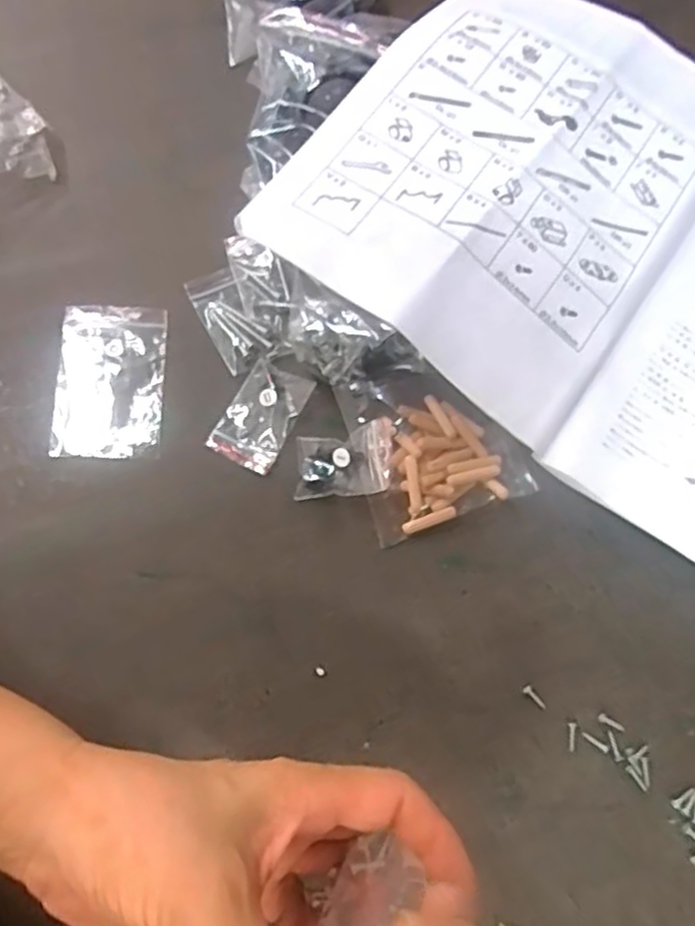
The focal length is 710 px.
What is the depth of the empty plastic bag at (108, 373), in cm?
39.8
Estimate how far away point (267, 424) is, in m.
0.393
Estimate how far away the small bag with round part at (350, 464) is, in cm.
38.1
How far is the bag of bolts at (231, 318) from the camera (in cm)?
41.5
